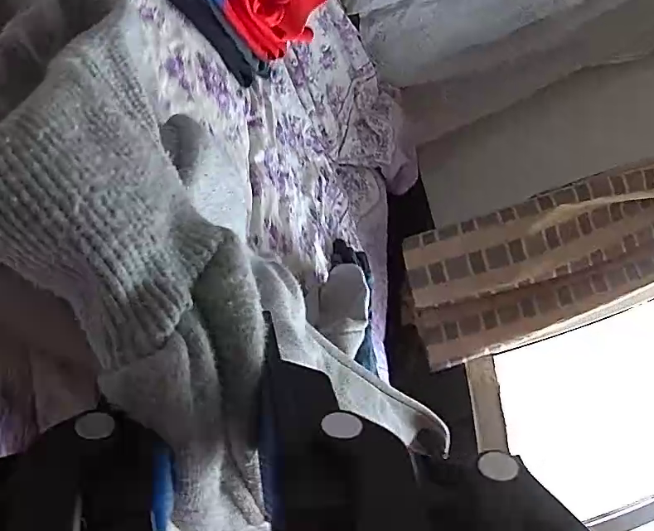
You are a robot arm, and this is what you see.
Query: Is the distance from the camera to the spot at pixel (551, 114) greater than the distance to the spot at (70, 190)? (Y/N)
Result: Y
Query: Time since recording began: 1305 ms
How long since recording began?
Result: 1305 ms
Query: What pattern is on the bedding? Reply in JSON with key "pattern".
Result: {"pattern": "floral"}
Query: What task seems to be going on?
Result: Handling clothes on a bed
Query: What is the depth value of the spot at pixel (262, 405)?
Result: 0.096 metres
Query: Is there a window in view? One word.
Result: Yes
